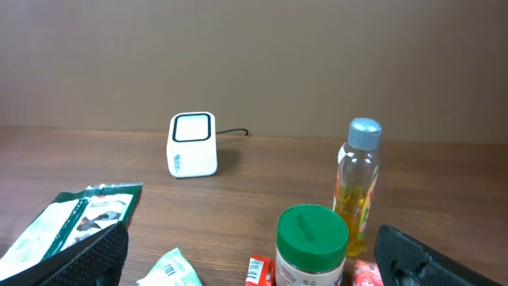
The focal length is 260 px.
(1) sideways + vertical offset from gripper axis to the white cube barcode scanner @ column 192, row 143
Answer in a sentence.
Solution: Move 10.6 centimetres to the left and 11.9 centimetres down.
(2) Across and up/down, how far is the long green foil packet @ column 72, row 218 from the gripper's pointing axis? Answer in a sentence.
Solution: Aligning the claw with the long green foil packet @ column 72, row 218 in gripper coordinates takes 25.2 centimetres to the left and 17.5 centimetres down.
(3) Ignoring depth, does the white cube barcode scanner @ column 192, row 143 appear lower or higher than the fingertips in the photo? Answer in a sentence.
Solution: The white cube barcode scanner @ column 192, row 143 is higher in the photo.
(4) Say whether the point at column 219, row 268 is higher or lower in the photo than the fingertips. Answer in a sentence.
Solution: In the photo, the point at column 219, row 268 appears lower than the fingertips.
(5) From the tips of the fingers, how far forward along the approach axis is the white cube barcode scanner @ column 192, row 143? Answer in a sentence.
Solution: It's 34.0 centimetres.
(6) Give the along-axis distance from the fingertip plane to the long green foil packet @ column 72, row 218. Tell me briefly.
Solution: Looks like 20.7 centimetres.
